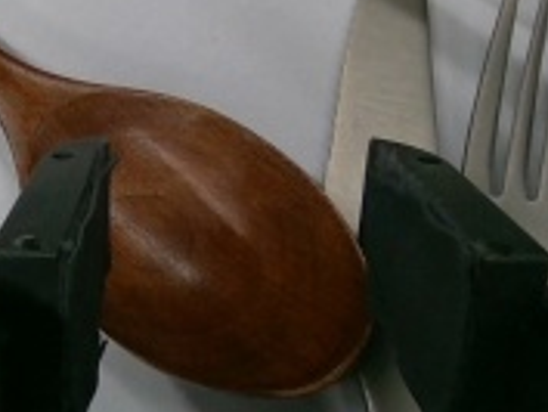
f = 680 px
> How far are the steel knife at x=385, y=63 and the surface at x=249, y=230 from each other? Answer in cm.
6.0
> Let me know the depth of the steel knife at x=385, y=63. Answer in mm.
133
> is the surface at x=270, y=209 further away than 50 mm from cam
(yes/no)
Yes.
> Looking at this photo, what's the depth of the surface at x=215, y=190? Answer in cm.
9.0
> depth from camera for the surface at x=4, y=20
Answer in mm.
135
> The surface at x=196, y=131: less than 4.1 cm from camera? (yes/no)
No.
